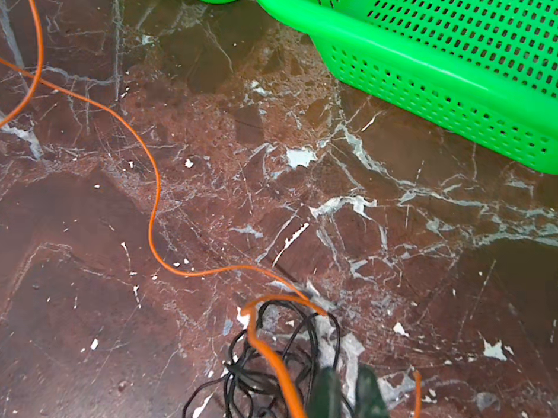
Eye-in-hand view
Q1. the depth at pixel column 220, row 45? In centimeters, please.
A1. 32.1

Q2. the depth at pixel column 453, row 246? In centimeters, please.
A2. 22.8

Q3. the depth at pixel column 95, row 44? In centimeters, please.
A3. 35.1

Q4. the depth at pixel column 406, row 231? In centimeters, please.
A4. 23.8

